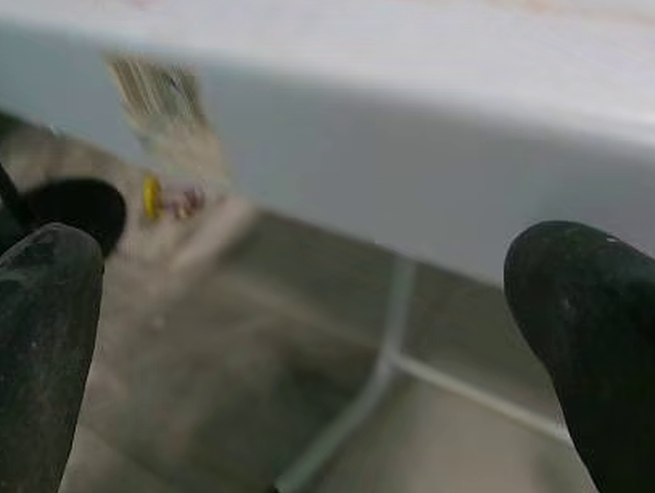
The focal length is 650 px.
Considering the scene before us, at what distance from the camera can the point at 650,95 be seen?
0.329 ft

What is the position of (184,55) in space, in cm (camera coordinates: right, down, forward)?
(-3.3, -4.3, 14.5)

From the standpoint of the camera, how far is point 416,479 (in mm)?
865

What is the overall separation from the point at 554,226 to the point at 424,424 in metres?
0.849

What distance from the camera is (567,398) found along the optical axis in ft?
0.300

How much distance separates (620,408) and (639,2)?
0.081 m

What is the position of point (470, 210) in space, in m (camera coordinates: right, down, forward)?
(0.026, -0.007, 0.121)

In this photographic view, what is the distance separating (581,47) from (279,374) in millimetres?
938

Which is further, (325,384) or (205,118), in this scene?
(325,384)

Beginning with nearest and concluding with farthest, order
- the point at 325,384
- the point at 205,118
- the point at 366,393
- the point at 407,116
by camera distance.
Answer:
1. the point at 407,116
2. the point at 205,118
3. the point at 366,393
4. the point at 325,384

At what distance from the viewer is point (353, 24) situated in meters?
0.137

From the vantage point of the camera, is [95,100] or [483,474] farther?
[483,474]

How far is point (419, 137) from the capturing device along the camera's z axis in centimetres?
11.9

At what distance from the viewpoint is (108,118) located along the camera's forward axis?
0.598 feet

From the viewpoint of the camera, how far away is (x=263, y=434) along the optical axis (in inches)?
37.14

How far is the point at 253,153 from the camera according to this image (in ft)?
0.504

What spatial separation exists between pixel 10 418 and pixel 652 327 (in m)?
0.066

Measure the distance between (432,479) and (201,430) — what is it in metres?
0.335

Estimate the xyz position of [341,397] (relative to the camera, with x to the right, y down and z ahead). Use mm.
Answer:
(19, 218, 966)

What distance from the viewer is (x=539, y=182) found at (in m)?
0.107

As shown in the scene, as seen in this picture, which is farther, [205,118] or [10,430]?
[205,118]

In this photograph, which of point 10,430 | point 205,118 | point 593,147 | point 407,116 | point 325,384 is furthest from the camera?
point 325,384

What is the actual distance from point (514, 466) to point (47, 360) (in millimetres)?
868
